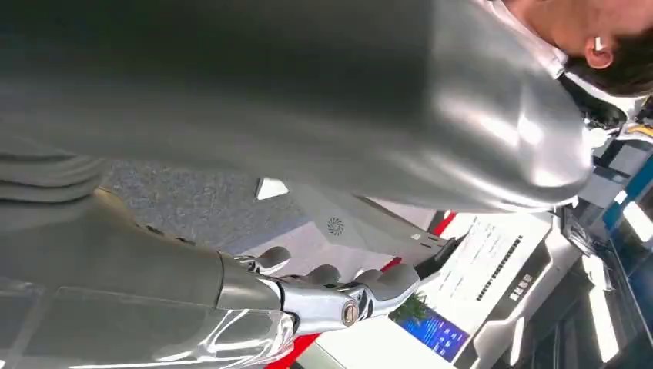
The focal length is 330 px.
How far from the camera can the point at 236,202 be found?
1810 millimetres

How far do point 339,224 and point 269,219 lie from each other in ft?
2.219

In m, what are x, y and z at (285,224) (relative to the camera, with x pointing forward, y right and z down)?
(2.296, -0.287, 0.258)

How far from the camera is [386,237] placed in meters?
1.471

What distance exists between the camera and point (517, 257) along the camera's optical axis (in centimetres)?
552.6

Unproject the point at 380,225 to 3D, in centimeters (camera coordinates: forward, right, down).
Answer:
(151.5, 24.3, 17.7)

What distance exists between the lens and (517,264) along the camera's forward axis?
5.532 metres

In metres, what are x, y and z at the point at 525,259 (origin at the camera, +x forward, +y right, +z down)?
(5.496, 3.296, 1.213)

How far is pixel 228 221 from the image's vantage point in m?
1.832

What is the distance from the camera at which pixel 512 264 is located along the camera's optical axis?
5.557m

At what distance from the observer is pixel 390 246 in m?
1.465

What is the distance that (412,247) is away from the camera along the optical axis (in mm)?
1414

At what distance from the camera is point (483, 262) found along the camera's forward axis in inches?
223.25

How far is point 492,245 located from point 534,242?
2.092 feet
